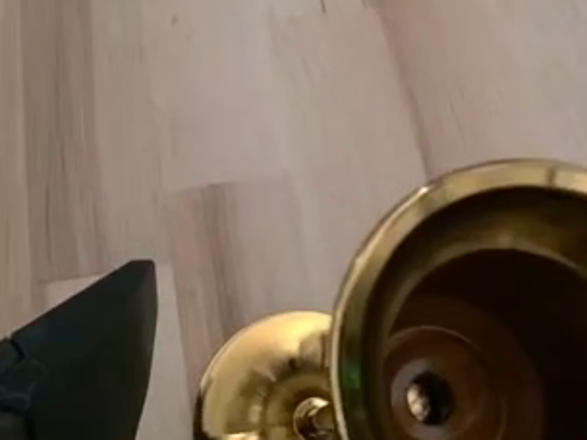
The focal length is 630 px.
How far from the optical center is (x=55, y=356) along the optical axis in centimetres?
7.0

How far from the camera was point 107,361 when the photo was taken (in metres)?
0.080

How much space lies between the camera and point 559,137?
0.775ft

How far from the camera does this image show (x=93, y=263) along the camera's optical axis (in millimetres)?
204

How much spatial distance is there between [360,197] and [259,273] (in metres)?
0.044

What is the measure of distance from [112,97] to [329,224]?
0.301 feet

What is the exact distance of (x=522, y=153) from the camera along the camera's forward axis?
232 mm

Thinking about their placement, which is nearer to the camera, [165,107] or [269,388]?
[269,388]

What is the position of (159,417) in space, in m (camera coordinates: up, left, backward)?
(-0.060, 0.041, -0.190)

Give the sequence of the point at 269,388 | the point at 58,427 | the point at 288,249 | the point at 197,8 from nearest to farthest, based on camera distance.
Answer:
the point at 58,427 < the point at 269,388 < the point at 288,249 < the point at 197,8

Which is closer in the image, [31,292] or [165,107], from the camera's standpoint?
[31,292]

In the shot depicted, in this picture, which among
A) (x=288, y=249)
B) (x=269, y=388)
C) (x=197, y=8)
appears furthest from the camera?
(x=197, y=8)

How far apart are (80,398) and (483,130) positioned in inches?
7.70

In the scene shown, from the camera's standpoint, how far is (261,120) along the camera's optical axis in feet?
0.745

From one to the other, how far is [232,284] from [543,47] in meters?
0.154

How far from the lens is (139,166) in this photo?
21.7 cm

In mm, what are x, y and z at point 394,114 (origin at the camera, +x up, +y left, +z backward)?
(39, -37, -233)

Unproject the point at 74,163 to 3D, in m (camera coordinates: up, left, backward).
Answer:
(0.020, 0.078, -0.215)

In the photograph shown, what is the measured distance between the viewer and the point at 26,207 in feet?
0.682

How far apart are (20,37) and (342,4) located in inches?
5.00

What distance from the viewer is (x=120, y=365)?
8.6 centimetres

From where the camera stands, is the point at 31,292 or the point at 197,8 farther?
the point at 197,8
